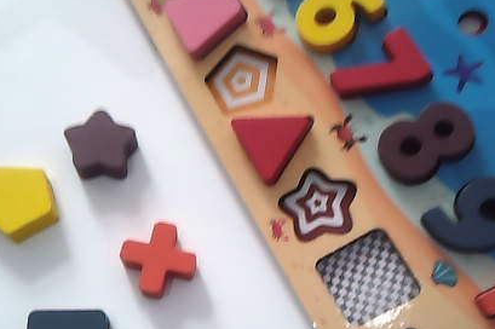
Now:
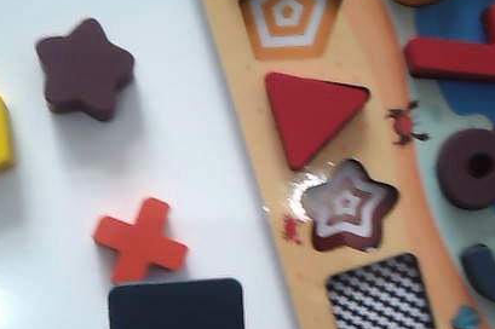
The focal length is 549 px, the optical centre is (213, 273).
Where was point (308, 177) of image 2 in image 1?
[281, 188]
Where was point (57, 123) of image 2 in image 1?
[87, 187]
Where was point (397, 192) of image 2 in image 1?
[355, 185]
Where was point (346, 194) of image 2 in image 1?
[315, 196]
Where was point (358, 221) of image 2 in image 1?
[331, 215]
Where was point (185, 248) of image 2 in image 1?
[195, 257]
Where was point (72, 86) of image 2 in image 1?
[92, 155]
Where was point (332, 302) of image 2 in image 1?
[327, 284]
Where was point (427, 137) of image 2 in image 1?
[366, 138]
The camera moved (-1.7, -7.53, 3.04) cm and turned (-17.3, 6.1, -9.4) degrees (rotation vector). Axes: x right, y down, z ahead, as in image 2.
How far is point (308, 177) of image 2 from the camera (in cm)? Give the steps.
In image 1: (281, 188)
Lens distortion: small
Corrected for the turn = (281, 188) rotated by (17.3, -6.1, 9.4) degrees = (254, 15)
Shift in y = 15 - 177 = -162 px
Pixels from centre = 15 - 273 = -258 px
Depth = (focal length * move down - pixels from centre * move ahead) / shift = (549 * (-7.53) - (-258) * 3.04) / (-162) = (-4133.97 - (-784.32)) / (-162) = -3349.65 / (-162) = 20.7 cm
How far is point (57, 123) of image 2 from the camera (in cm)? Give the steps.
In image 1: (87, 187)
Lens distortion: small
Corrected for the turn = (87, 187) rotated by (17.3, -6.1, 9.4) degrees = (39, -31)
Shift in y = -31 - 123 = -154 px
Pixels from centre = -31 - 273 = -304 px
Depth = (focal length * move down - pixels from centre * move ahead) / shift = (549 * (-7.53) - (-304) * 3.04) / (-154) = (-4133.97 - (-924.16)) / (-154) = -3209.81 / (-154) = 20.8 cm
